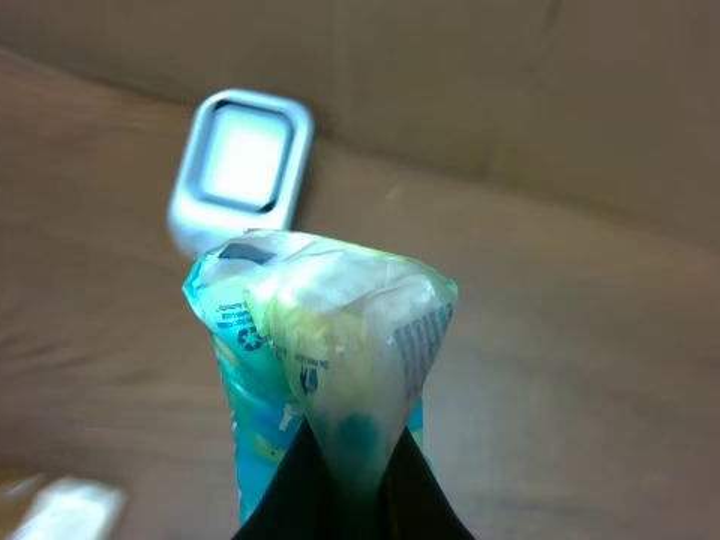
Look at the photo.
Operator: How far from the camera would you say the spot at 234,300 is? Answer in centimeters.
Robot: 8.8 cm
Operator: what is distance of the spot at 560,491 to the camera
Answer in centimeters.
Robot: 35.3 cm
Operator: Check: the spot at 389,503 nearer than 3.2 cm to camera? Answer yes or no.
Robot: No
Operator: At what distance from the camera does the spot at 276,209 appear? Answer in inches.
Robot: 14.5 in
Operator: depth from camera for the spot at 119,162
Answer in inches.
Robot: 18.3 in
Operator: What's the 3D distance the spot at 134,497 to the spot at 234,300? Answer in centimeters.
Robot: 34.1 cm
